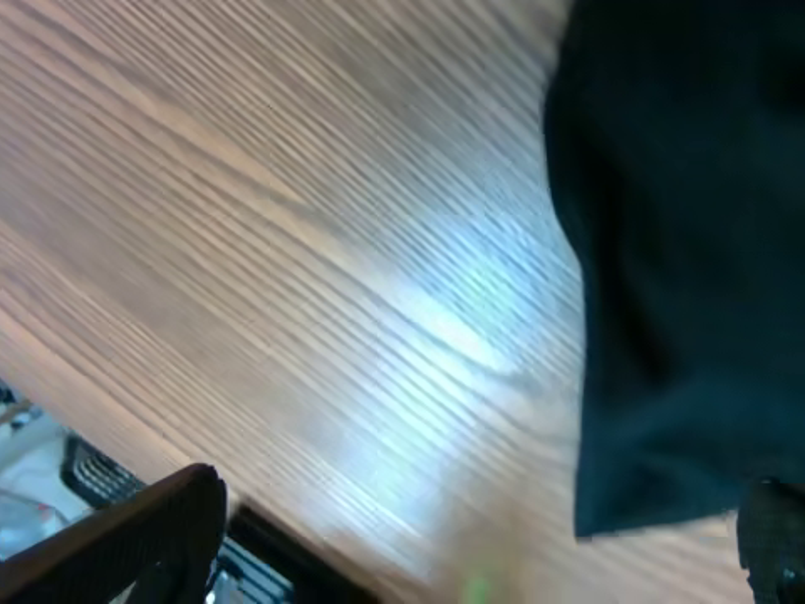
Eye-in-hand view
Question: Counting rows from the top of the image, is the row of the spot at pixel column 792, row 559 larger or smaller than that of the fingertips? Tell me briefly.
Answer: The row number is larger for the spot at pixel column 792, row 559.

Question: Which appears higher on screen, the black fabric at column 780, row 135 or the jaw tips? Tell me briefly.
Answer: In the 2D image, the black fabric at column 780, row 135 appears higher than the jaw tips.

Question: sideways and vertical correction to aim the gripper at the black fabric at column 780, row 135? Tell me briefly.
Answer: 7.0 cm right and 5.2 cm up, roughly.

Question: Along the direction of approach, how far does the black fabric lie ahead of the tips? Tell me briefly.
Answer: Something like 6.0 cm.

